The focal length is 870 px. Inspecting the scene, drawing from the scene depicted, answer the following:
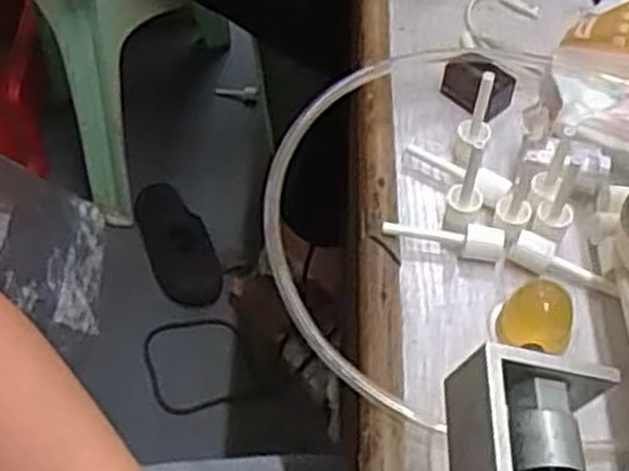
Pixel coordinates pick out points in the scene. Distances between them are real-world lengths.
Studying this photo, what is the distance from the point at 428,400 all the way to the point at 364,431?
0.115ft

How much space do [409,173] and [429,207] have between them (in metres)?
0.023

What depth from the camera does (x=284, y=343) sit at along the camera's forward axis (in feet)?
4.002

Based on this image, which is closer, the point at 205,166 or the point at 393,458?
the point at 393,458

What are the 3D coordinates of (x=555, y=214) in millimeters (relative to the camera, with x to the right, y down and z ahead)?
(131, -11, 477)

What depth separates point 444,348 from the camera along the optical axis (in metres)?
0.443

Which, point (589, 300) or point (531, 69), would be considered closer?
point (589, 300)

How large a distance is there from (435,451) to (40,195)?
571mm

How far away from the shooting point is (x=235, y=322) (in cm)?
125.7

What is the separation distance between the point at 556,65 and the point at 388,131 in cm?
11.4

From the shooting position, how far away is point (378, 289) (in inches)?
18.17

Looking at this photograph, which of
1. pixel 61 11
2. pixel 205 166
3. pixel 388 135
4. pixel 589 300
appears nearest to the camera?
pixel 589 300

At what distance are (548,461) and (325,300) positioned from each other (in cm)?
87.1

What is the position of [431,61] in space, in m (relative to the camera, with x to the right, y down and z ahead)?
(0.070, -0.105, 0.525)

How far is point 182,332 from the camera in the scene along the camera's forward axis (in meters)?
1.272

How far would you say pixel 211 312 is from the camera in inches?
49.94

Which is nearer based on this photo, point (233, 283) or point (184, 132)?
point (233, 283)

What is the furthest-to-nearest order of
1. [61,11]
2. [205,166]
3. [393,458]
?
[205,166] > [61,11] > [393,458]

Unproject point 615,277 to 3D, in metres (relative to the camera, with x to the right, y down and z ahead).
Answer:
(0.158, 0.022, 0.461)

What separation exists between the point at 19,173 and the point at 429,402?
1.912 ft

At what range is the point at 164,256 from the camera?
1.281 meters

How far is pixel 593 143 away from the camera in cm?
51.0

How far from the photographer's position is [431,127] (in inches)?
21.13
